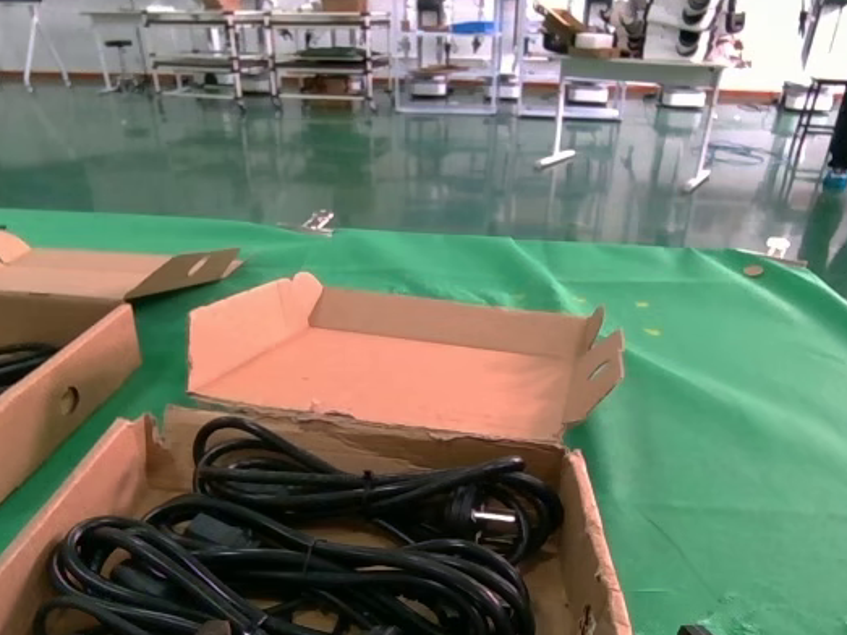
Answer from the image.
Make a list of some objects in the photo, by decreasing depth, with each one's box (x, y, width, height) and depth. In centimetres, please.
black stool: [104, 39, 30, 53]; 500.1 cm
metal shelf cart: [143, 10, 127, 100]; 473.2 cm
white folding table: [81, 8, 68, 86]; 473.1 cm
metal shelf cart: [264, 10, 130, 102]; 465.8 cm
open cardboard box: [536, 5, 53, 44]; 304.2 cm
white folding table: [536, 57, 190, 136]; 284.3 cm
black power cable: [193, 416, 371, 148]; 31.5 cm

